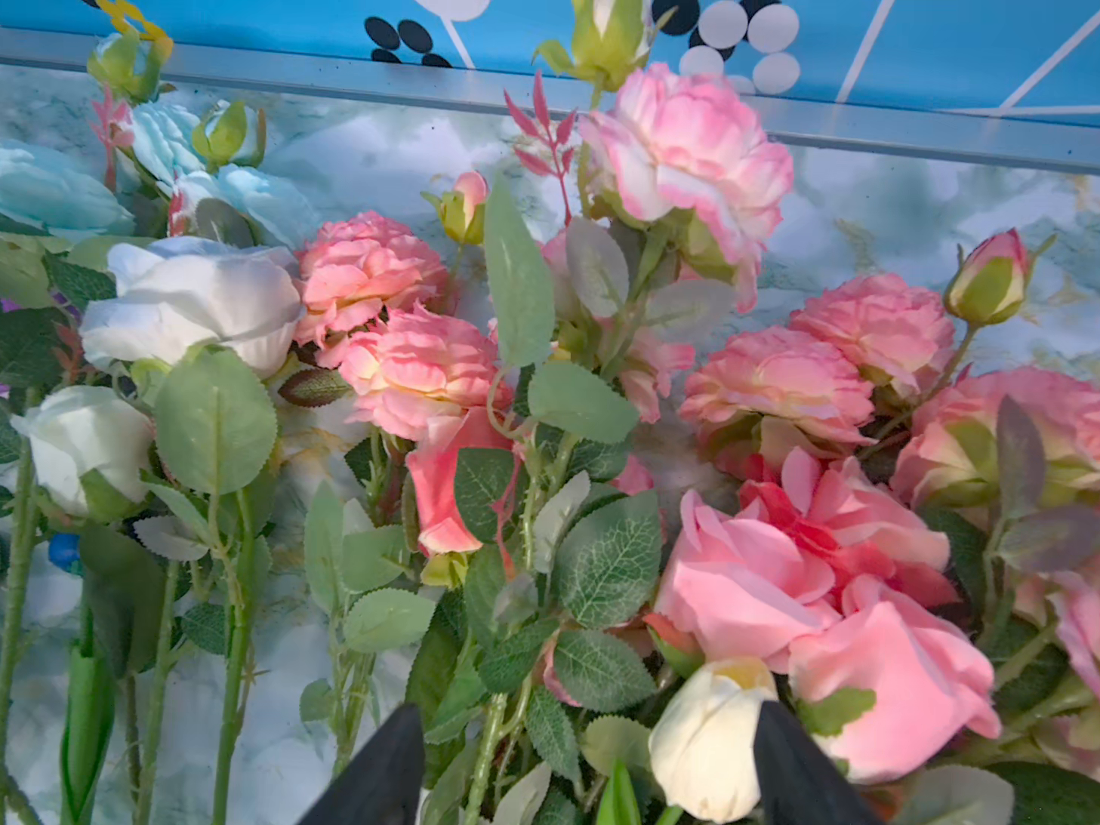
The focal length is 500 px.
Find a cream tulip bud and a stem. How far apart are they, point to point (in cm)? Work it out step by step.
Cream tulip bud: at (700, 746), depth ≈ 14.3 cm
Stem: at (20, 554), depth ≈ 23.9 cm
Gap in the image plane ≈ 29.9 cm
Depth gap = 23.9 - 14.3 = 9.6 cm
Straight-line distance = sqrt(gap in the image plane^2 + depth gap^2) = sqrt(29.9^2 + 9.6^2) = 31.4 cm
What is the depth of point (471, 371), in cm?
21.7
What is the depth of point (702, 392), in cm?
22.4
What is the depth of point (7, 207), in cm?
22.3
